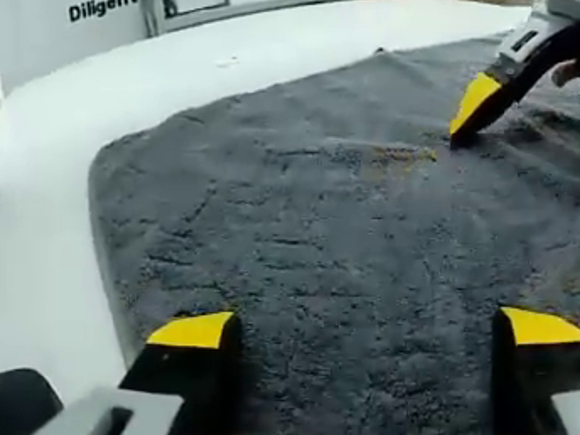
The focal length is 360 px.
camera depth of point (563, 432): 4.7 centimeters
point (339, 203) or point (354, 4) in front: Point (339, 203)
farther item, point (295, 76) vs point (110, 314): Point (295, 76)
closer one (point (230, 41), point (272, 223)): Point (272, 223)
